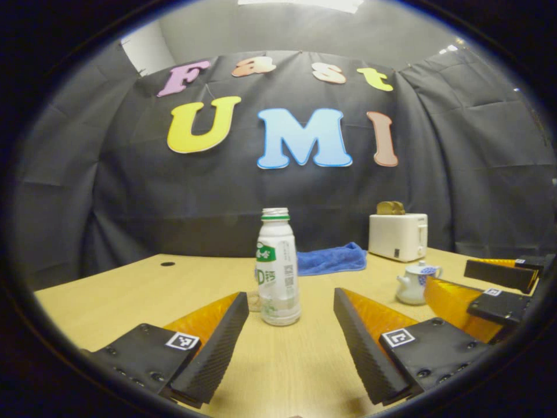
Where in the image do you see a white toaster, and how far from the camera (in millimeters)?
[398, 235], 519 millimeters

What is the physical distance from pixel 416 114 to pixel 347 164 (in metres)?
0.687

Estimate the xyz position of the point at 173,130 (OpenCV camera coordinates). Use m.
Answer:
(-0.518, -0.437, 0.727)

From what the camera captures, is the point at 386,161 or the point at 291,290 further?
the point at 386,161

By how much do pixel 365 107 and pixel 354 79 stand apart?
257mm

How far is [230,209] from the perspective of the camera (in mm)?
704

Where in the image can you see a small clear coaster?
(254, 302)

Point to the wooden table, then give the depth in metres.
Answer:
[144,290], 0.327 metres

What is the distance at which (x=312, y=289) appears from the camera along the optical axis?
390 millimetres

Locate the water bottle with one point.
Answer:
[277, 267]

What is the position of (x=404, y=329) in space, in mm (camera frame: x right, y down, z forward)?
(68, 74, 62)

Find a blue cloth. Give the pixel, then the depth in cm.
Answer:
(331, 258), 55.1 cm

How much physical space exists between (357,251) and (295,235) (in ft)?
0.809

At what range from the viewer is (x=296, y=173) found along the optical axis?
2.306 ft

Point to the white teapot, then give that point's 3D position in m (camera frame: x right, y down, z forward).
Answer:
[415, 284], at (0.242, 0.152, 0.236)

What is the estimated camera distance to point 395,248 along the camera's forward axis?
52.3 cm

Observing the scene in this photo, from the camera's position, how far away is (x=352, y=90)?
73.3cm

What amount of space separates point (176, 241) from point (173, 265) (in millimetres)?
171

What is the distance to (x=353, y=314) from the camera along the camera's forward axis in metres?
0.098

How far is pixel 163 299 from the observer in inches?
11.85

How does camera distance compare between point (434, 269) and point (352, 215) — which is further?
point (352, 215)

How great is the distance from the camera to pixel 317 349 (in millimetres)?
171

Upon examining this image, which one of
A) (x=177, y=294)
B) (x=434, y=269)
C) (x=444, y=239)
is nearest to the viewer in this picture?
(x=434, y=269)
